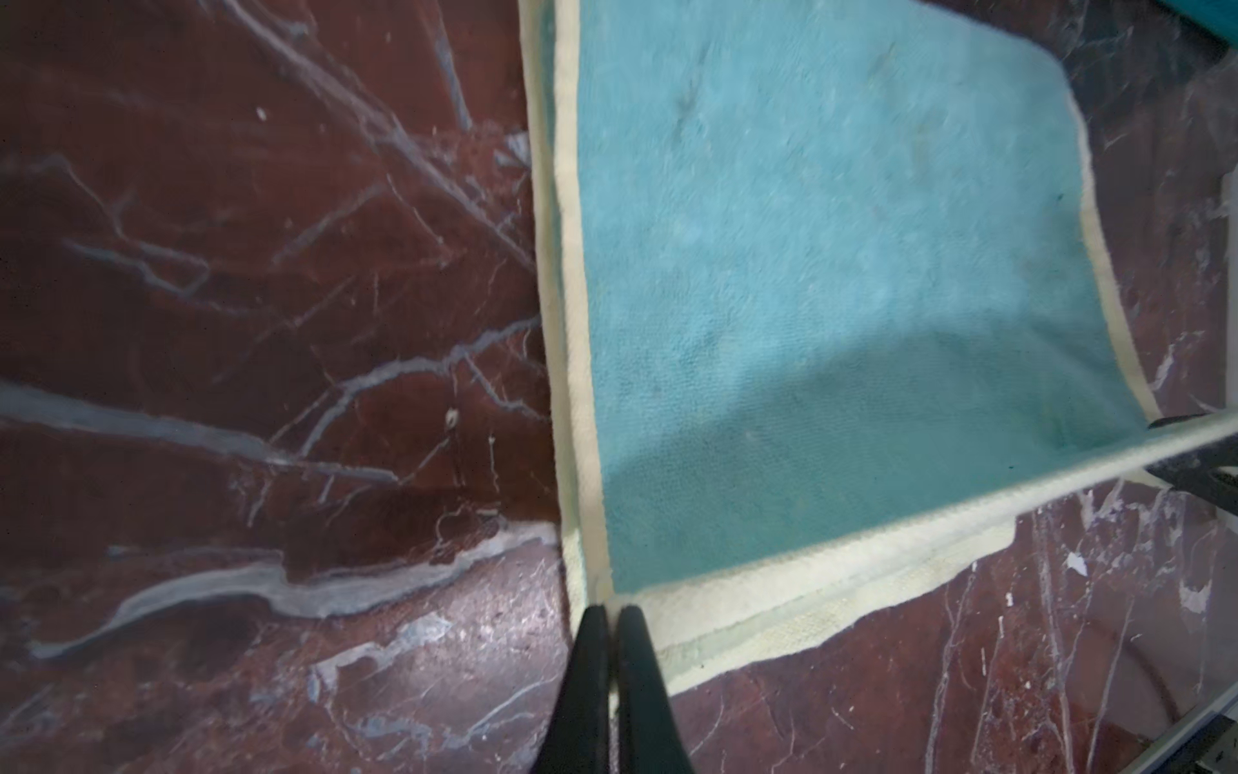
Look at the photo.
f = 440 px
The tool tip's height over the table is 5.0 cm.
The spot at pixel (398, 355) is 0.0 cm above the table.
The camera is 13.5 cm above the table.
